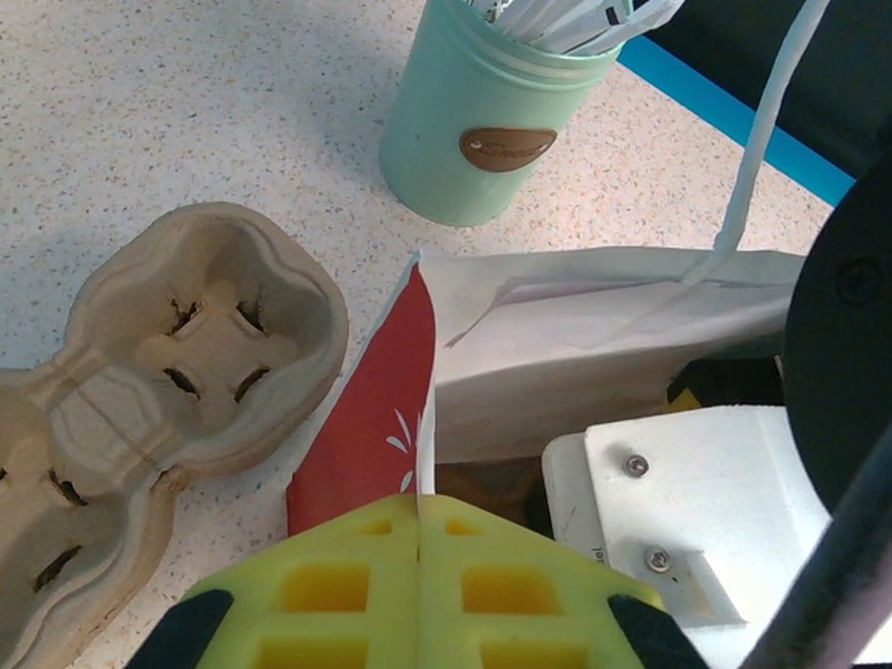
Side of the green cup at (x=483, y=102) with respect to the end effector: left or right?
right
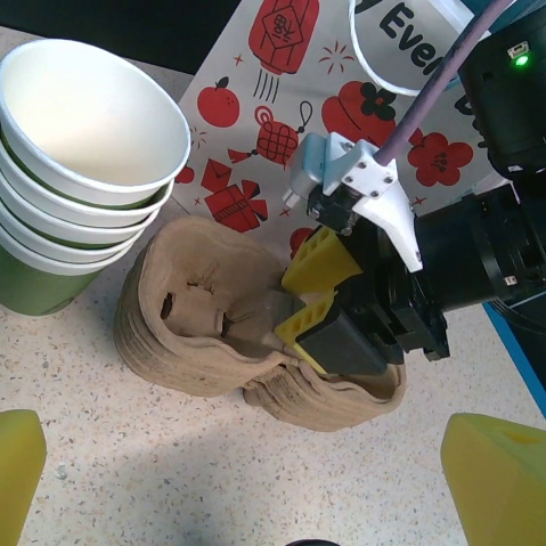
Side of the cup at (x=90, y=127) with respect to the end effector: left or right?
left
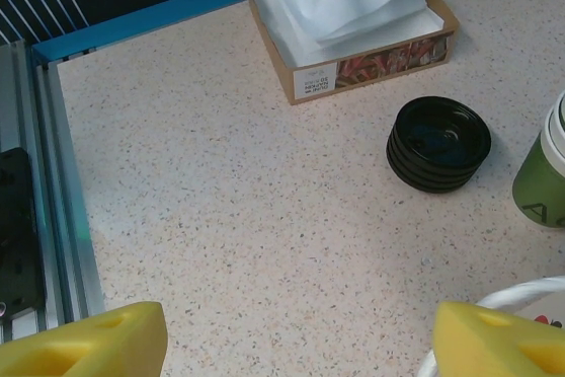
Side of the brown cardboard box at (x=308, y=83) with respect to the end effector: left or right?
right
